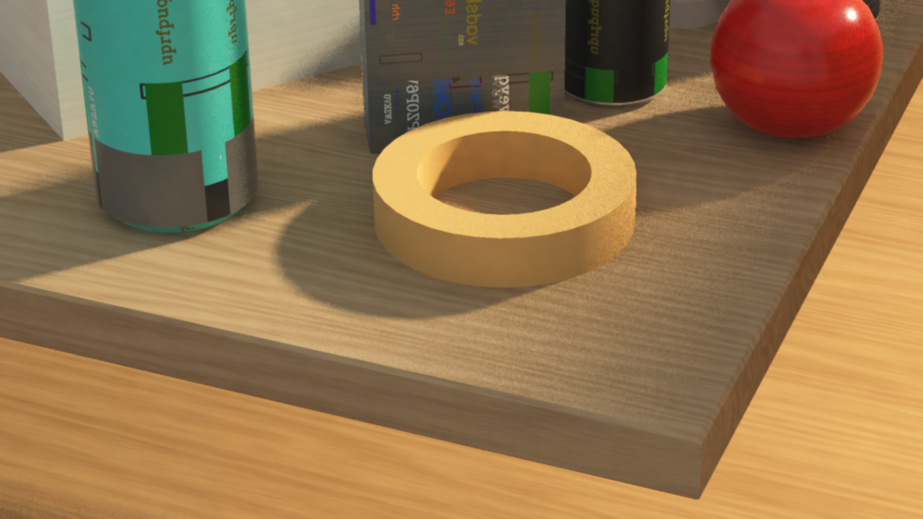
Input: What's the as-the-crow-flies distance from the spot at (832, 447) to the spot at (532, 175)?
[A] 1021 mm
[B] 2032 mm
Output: [A]
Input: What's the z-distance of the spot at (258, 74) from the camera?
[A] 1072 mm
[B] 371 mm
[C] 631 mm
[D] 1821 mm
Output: [A]
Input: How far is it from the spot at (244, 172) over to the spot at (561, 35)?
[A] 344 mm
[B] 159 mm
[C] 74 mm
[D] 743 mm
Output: [B]
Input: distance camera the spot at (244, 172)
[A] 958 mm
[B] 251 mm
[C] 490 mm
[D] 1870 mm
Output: [A]
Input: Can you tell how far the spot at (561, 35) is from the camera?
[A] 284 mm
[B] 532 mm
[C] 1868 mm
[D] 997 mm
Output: [D]
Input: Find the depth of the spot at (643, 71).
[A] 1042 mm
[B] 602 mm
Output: [A]
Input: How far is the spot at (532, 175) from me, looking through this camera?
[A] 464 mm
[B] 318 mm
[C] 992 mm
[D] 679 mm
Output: [C]
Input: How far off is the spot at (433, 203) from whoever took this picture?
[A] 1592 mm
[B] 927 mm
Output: [B]
